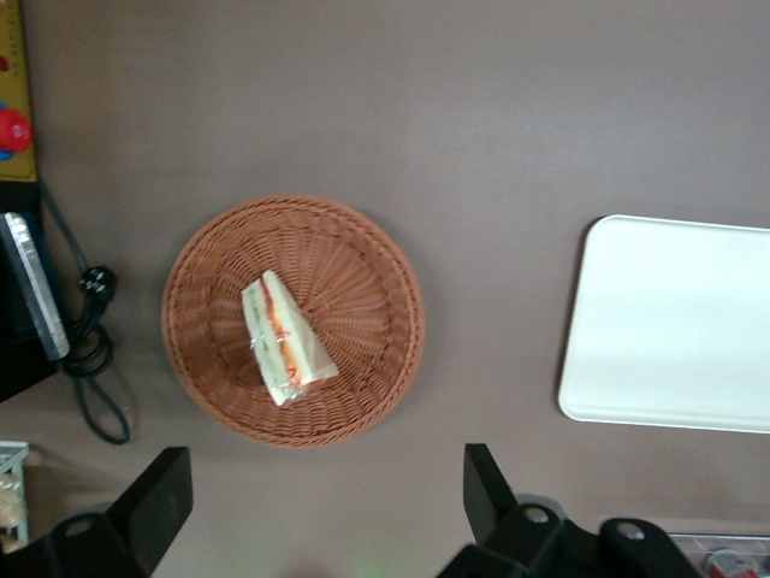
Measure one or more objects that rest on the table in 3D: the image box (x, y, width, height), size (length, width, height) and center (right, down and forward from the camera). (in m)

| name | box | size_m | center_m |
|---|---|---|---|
| black power cord | [38, 181, 93, 265] | [0.312, 0.081, 0.030] | [-0.352, 0.034, 0.556] |

